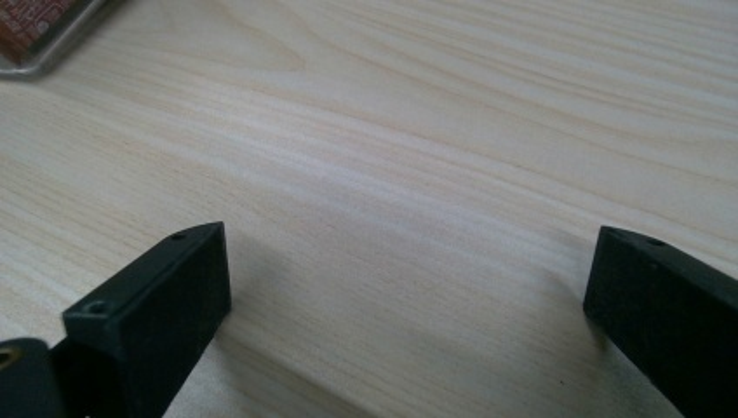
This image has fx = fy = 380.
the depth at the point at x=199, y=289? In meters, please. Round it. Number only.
0.07
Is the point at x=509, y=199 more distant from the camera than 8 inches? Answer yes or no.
no
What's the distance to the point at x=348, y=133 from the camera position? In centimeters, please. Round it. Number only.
12
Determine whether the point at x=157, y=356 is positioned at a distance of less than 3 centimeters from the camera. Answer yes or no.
no
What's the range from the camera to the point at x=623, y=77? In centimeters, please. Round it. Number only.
13
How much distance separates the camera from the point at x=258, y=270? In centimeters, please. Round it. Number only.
10
